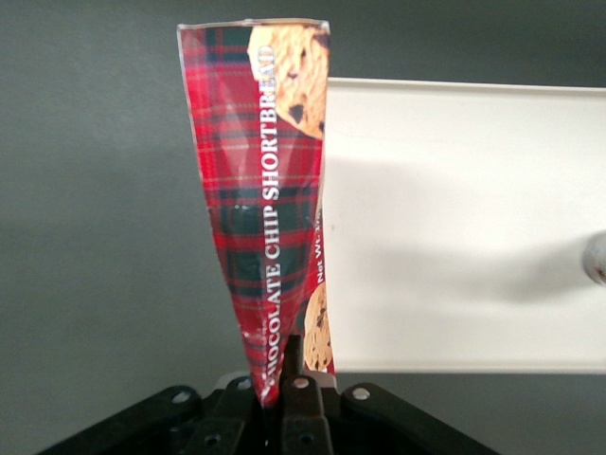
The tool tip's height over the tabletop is 17.8 centimeters.
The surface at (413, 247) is 0.0 centimeters above the tabletop.
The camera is 33.2 centimeters above the tabletop.
